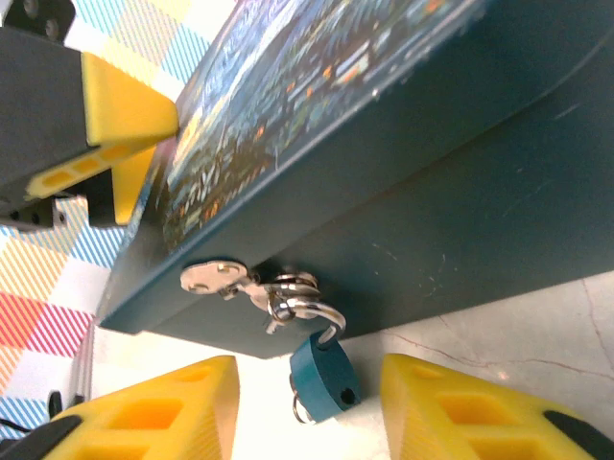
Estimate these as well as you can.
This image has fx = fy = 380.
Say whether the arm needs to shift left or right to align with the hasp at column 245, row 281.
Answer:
left
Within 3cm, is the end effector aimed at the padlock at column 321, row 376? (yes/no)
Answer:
yes
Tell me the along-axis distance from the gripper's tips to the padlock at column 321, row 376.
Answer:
~0.5in
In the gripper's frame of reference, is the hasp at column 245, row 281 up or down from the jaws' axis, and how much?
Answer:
up: 0.8in
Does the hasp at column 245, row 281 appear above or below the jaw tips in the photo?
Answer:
above
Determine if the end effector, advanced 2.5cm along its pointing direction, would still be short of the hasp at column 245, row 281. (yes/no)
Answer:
no
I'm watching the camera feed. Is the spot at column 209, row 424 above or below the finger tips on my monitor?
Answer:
below
